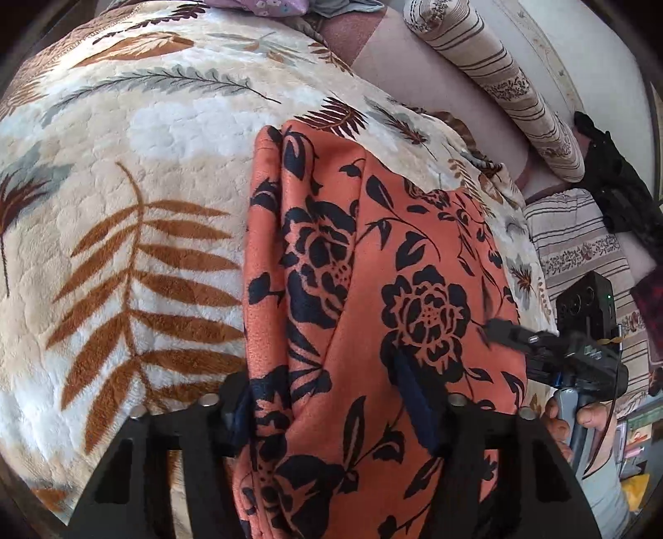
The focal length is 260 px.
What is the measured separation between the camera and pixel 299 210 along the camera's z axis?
103mm

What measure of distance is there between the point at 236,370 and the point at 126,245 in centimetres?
8.0

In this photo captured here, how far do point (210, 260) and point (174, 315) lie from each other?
0.034m

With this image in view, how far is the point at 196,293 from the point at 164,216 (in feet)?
0.153

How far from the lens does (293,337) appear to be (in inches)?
3.54

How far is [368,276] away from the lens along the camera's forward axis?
0.110 metres

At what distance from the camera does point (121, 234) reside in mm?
91

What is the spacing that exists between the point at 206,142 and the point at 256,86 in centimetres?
11.7

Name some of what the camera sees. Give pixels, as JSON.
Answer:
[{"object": "striped bolster", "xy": [497, 83]}]

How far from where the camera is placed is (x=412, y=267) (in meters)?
0.127

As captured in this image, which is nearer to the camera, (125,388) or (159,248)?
(125,388)

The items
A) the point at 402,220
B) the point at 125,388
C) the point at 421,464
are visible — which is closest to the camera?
the point at 125,388

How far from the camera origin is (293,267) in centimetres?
9.7

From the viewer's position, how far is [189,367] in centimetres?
9.3

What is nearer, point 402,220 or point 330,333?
point 330,333

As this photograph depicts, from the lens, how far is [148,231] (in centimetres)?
10.0

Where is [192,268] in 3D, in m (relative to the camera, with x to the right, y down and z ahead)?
(-0.067, -0.008, 0.110)

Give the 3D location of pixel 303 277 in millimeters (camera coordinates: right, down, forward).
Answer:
(-10, -3, 95)
